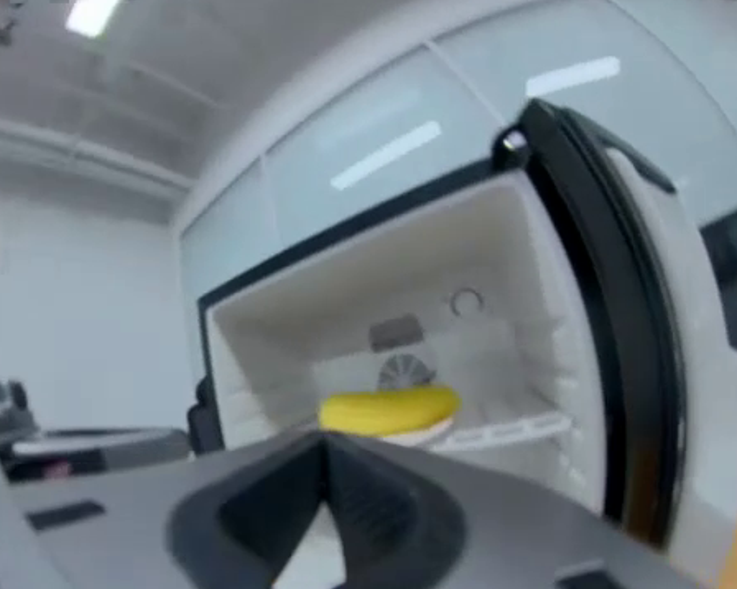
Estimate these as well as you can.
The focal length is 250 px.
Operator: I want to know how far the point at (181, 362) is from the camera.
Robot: The point at (181, 362) has a depth from the camera of 148.4 cm.
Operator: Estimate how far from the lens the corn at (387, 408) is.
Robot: The camera is separated from the corn at (387, 408) by 23.7 cm.
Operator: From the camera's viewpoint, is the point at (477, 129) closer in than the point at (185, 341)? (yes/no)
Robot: Yes.
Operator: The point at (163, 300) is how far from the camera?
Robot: The image puts the point at (163, 300) at a depth of 153.3 cm.
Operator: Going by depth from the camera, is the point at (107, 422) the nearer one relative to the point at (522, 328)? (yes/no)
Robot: No.
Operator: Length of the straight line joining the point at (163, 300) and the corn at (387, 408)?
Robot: Going straight from the point at (163, 300) to the corn at (387, 408) covers 207.4 cm.
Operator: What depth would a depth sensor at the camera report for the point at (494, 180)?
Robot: In camera coordinates, the point at (494, 180) has a depth of 17.8 cm.
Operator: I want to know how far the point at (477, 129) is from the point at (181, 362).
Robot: The point at (181, 362) lies at a distance from the point at (477, 129) of about 222.9 cm.
